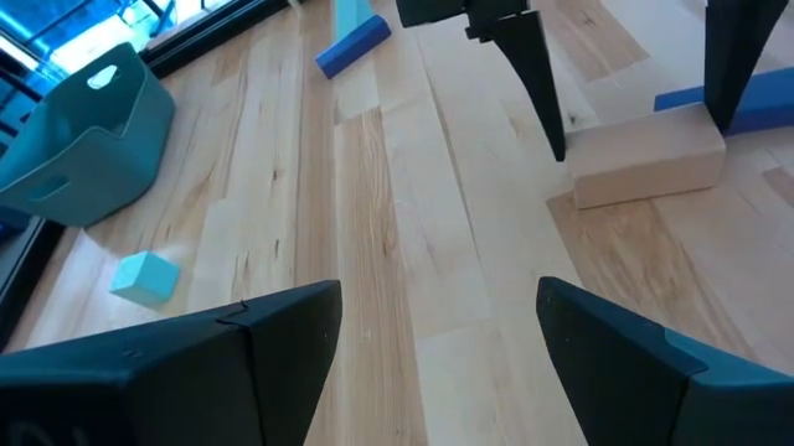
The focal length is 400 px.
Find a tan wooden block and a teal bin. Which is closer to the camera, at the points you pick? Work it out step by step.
Tan wooden block: pixel (646, 156), depth ~ 18.4 cm
Teal bin: pixel (81, 159), depth ~ 35.8 cm
Comparison: 18.4 < 35.8
Answer: tan wooden block
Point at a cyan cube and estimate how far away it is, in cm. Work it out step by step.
Position in the image: (147, 274)
Edges: (136, 301), (154, 255)
Apparent size = sqrt((154 - 136)**2 + (301 - 255)**2) = 49 px
True size ~ 3.7 cm
Distance = focal length * true size / apparent size = 400 * 3.7 / 49 = 30.2 cm
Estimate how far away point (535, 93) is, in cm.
19.0
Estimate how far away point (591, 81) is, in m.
0.254
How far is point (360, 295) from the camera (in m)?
0.240
